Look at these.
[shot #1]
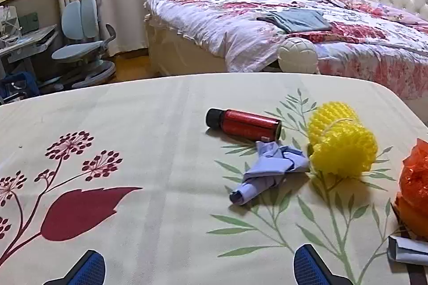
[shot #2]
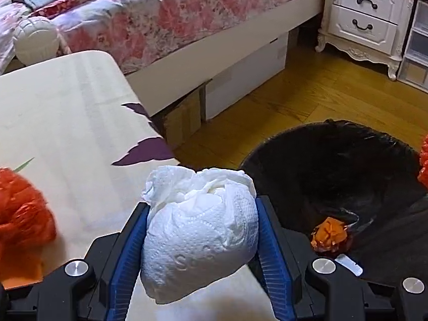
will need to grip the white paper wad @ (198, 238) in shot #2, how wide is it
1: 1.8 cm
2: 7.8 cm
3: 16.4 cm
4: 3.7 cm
4: 3.7 cm
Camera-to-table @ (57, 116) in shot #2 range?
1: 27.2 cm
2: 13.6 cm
1: 27.2 cm
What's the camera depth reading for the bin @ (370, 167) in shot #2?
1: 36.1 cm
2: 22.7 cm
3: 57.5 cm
1: 36.1 cm
